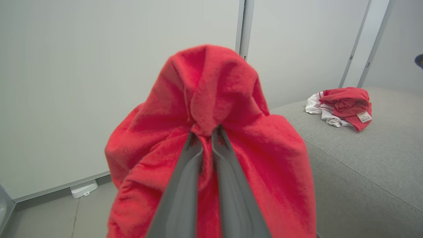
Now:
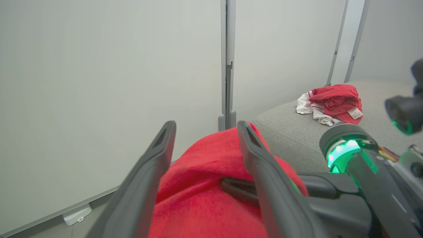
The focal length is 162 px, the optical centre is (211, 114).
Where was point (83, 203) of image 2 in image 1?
[90, 179]
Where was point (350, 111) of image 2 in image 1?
[359, 115]
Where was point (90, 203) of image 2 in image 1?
[96, 180]
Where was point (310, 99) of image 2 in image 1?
[320, 99]
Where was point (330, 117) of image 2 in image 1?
[338, 119]
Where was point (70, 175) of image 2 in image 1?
[81, 150]
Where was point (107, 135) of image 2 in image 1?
[119, 116]
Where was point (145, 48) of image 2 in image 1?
[162, 35]
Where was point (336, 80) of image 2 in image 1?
[348, 85]
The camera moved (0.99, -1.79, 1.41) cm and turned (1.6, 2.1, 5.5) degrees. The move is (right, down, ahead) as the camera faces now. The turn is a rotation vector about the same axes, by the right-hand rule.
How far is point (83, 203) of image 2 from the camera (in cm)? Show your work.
Match in image 1: (90, 179)
Lens distortion: too large to triangulate
Estimated depth: about 60.7 cm
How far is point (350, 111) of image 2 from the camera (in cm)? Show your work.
Match in image 1: (359, 115)
Lens distortion: too large to triangulate
Estimated depth: about 45.0 cm
